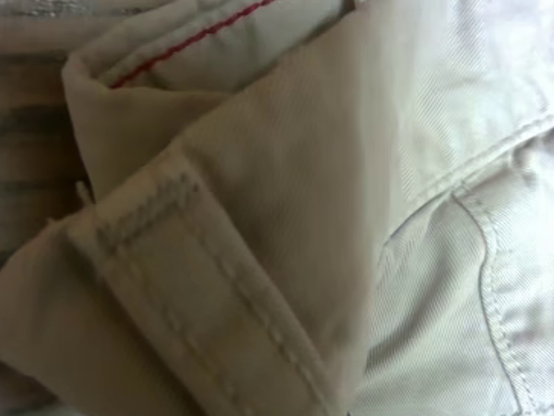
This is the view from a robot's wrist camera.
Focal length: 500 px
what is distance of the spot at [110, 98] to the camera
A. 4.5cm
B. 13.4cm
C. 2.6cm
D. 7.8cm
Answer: D
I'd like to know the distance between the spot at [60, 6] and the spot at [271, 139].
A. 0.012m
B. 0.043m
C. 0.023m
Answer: B
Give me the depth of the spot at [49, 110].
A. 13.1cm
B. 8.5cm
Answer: B
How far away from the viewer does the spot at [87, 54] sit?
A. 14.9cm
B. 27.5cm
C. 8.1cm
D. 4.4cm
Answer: C
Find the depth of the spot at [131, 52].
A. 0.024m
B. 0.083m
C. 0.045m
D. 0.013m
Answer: B
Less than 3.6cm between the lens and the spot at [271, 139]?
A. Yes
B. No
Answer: B
